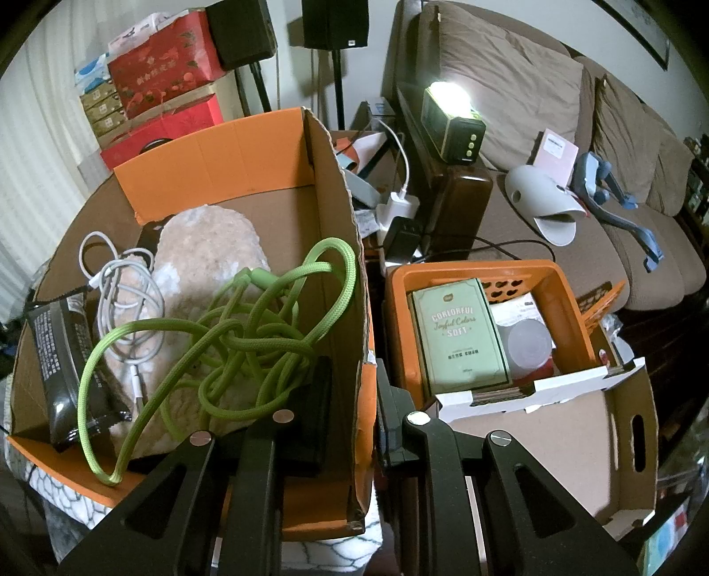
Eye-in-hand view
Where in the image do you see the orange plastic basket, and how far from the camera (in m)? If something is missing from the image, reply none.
x=399, y=310, 0.272 m
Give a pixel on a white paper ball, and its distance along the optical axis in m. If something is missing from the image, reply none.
none
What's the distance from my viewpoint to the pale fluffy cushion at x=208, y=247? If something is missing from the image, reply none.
Around 0.195 m
